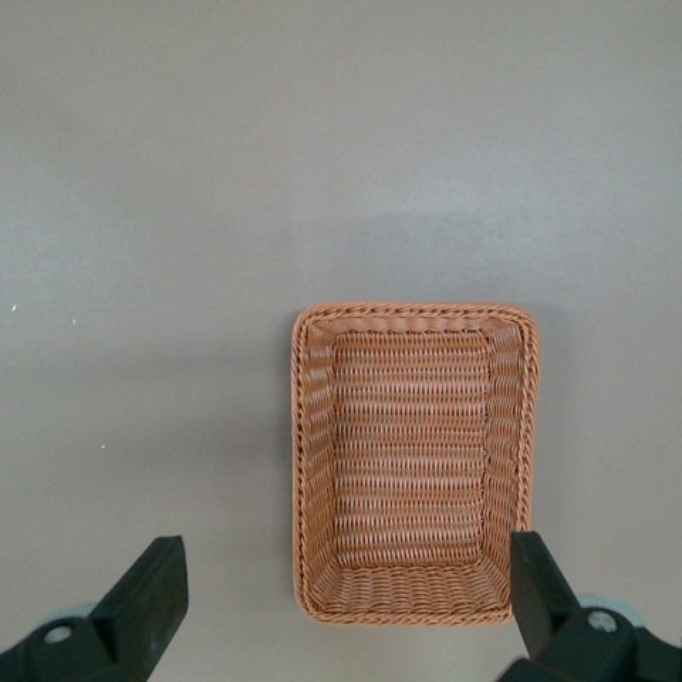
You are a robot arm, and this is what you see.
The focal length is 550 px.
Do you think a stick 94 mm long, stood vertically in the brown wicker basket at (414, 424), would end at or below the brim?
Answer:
No
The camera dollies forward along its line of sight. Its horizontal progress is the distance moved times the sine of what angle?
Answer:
8°
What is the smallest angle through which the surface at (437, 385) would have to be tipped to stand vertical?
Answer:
90°
